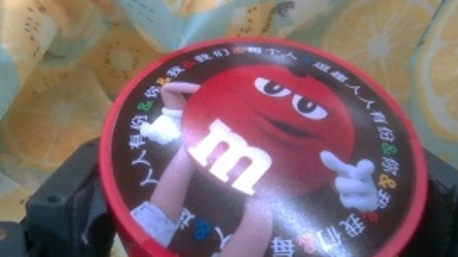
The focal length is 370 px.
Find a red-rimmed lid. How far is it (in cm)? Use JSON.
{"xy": [264, 174], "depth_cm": 7.1}
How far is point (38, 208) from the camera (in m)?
0.065
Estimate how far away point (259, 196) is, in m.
0.068
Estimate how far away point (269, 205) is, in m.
0.067
